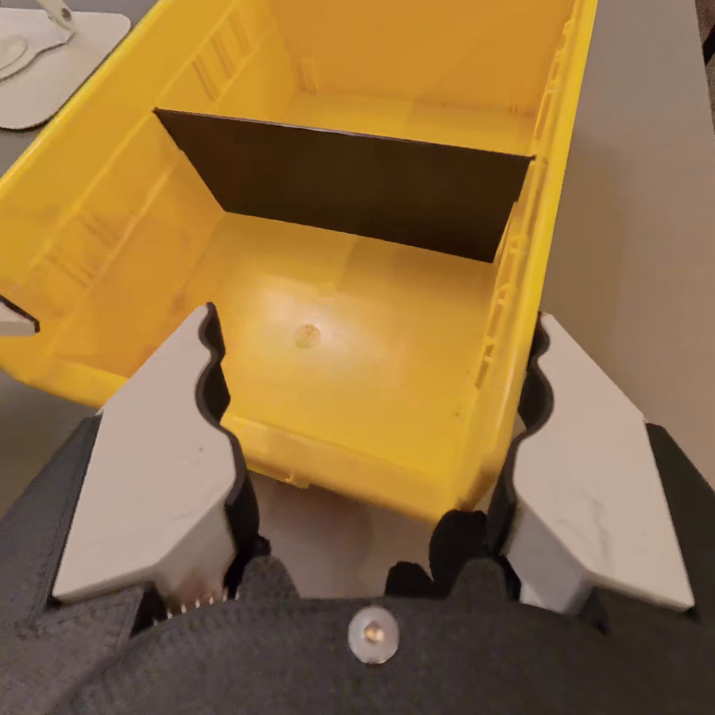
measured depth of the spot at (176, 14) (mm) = 224
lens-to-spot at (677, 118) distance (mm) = 265
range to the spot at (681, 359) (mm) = 203
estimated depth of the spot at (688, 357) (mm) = 203
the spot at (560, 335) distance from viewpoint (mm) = 112
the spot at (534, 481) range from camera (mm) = 73
